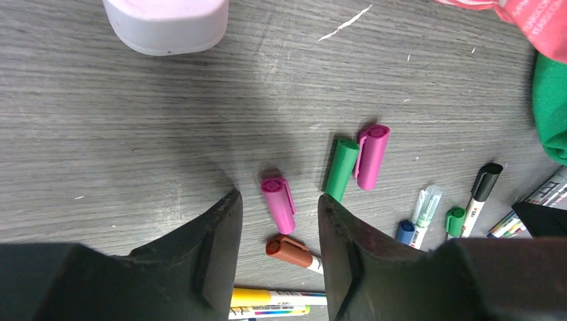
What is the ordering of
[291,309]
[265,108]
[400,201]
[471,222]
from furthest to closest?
[471,222]
[291,309]
[400,201]
[265,108]

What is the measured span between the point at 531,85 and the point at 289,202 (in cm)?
18.0

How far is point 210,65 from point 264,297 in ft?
0.574

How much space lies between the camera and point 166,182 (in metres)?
0.127

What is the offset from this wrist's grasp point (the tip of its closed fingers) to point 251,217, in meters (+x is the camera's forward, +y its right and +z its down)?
(0.014, -0.016, 0.013)

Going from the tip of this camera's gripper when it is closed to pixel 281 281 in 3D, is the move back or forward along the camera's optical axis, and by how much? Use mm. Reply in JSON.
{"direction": "forward", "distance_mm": 77}

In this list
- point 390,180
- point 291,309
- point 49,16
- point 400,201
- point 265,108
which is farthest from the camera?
point 291,309

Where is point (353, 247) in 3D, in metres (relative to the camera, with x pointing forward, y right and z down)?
(0.077, 0.019, 0.023)

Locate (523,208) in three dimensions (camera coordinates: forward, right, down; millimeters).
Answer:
(313, 264, 50)

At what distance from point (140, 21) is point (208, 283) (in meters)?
0.071

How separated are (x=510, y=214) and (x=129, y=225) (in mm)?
396

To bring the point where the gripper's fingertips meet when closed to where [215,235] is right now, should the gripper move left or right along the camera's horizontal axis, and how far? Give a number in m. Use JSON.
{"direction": "left", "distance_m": 0.019}

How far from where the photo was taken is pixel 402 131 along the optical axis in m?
0.168

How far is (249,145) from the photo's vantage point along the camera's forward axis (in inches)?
5.21

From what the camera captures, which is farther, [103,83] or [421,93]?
[421,93]

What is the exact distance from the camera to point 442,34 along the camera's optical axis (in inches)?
5.30

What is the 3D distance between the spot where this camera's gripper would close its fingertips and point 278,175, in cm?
1.1

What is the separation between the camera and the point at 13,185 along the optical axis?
0.103 metres

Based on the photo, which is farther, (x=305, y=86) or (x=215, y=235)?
(x=305, y=86)

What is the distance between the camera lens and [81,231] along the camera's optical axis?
0.126 meters

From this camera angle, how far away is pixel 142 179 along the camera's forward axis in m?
0.122

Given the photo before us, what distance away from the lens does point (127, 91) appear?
0.098 meters

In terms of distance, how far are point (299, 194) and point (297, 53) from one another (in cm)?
8.2

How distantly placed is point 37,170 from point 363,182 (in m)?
0.151

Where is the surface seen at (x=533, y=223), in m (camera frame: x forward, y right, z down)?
(0.303, 0.265, 0.064)

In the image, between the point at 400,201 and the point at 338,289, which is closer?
the point at 338,289

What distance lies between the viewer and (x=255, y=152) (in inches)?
5.34
